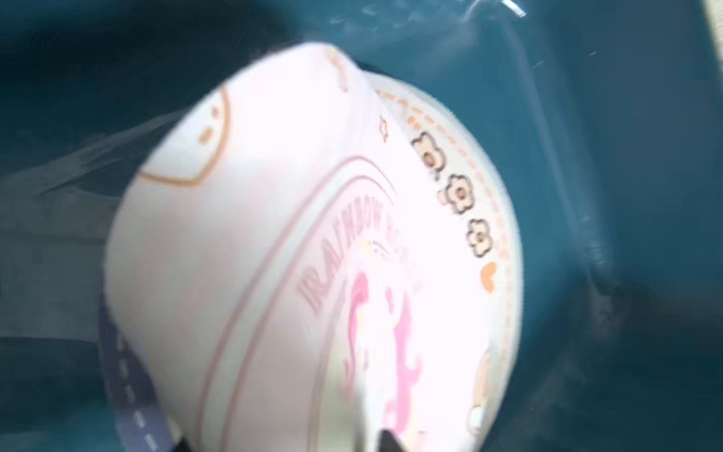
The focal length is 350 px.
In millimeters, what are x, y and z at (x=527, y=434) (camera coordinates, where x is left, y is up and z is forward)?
(-85, -103, 193)

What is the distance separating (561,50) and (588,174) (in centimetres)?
6.7

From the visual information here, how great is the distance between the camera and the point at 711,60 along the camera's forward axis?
19.0cm

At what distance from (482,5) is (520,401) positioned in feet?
0.64

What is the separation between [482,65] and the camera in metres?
0.20

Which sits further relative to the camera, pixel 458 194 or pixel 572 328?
pixel 572 328

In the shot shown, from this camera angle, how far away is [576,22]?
0.21 m

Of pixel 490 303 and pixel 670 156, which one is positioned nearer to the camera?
pixel 490 303

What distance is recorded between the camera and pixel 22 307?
3.24 inches

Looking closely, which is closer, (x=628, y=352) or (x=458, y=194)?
(x=458, y=194)

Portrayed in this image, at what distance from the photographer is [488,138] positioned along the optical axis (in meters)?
0.20

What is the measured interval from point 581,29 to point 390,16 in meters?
0.11

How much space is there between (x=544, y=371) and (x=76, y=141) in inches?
9.54

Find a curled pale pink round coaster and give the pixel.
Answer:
(274, 271)

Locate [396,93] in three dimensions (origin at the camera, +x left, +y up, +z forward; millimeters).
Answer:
(-13, 49, 150)

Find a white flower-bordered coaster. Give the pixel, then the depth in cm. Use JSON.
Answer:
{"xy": [465, 191], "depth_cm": 17.2}

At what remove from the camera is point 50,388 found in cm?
8.3

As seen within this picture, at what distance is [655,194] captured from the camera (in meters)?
0.22

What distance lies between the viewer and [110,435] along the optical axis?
3.55 inches
